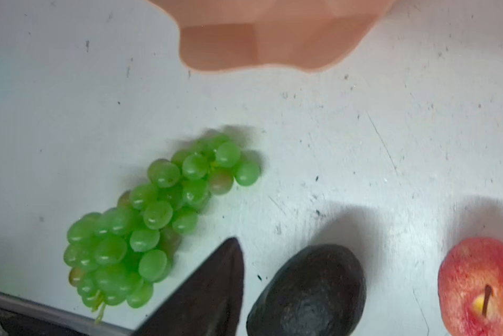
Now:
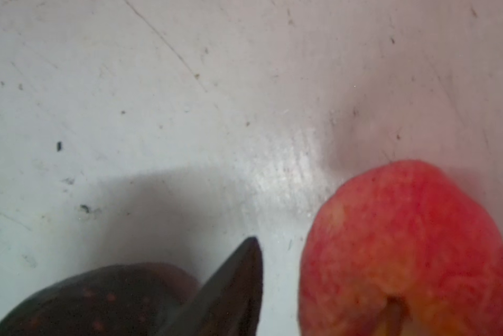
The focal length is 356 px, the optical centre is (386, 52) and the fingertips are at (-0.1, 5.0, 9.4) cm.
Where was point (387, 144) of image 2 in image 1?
[478, 227]
